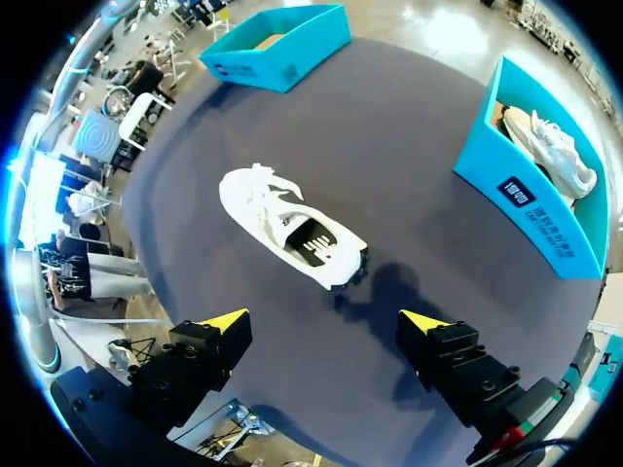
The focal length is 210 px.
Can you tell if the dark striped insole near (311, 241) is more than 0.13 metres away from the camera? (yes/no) yes
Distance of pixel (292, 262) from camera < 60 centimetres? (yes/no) yes
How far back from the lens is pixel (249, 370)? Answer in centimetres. It's about 33.3 centimetres away.
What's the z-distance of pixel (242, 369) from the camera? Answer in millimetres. 337 millimetres or so.
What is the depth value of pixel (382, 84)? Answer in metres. Estimated at 0.348 metres.
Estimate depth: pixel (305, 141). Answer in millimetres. 366 millimetres or so.
